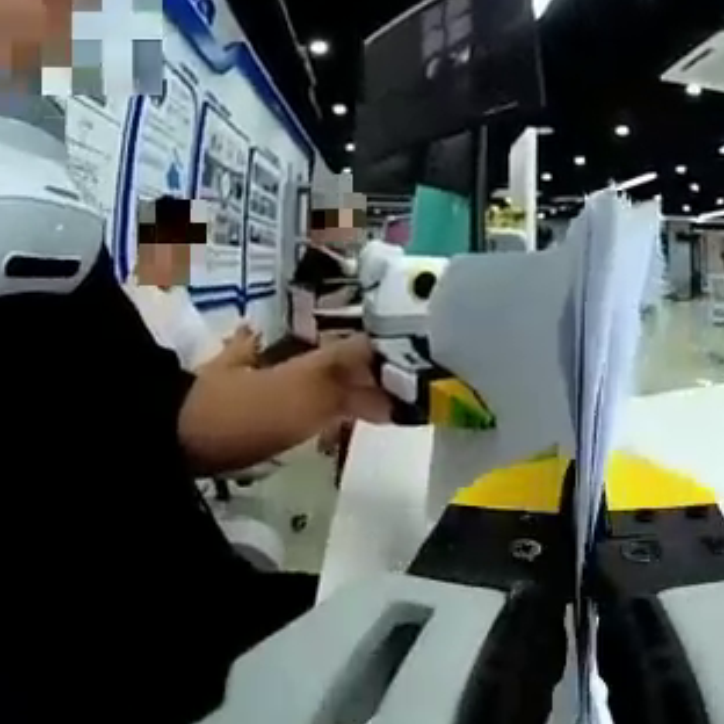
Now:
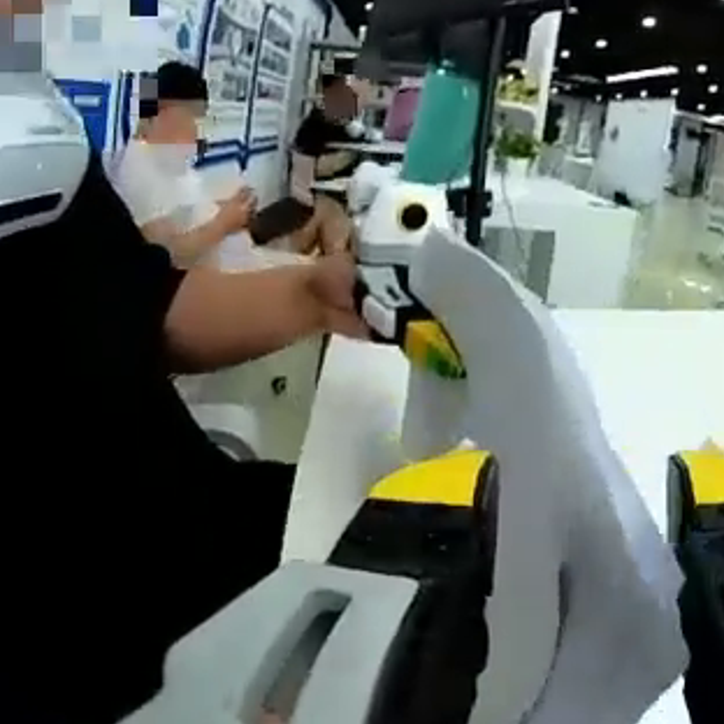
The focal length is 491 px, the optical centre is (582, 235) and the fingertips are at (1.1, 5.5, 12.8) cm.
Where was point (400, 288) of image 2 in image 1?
[418, 355]
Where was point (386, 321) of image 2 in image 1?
[407, 385]
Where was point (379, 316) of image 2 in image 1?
[399, 381]
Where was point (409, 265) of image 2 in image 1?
[425, 334]
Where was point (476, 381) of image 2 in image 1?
[505, 427]
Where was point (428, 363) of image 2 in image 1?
[453, 420]
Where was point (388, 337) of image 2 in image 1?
[411, 403]
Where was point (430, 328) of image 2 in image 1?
[452, 384]
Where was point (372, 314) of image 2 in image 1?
[392, 380]
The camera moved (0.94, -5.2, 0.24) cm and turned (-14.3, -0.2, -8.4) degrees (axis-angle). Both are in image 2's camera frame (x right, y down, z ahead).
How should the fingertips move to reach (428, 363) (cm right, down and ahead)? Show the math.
Same point in image 1: (453, 420)
Lens distortion: large, but it has little effect on this depth
Without the rotation = (453, 420) rotated by (14.3, 0.2, 8.4) degrees = (446, 271)
Disparity in y = 271 − 363 = -92 px
Pixels from centre = 271 − 235 = 36 px
Depth = (focal length × move down − pixels from centre × move ahead) ÷ disparity = (491 × (-5.2) − 36 × 0.24) ÷ (-92) = (-2553.2 − 8.64) ÷ (-92) = -2561.84 ÷ (-92) = 27.8 cm
Right of the camera ≈ -9.3 cm
Down from the camera ≈ 7.7 cm
Offset = (right, down, depth) − fingertips = (-9.3, 7.7, 27.8) − (1.1, 5.5, 12.8) = (-10.4, 2.2, 15.0) cm
If I closed now, would that point be between the fingertips? no
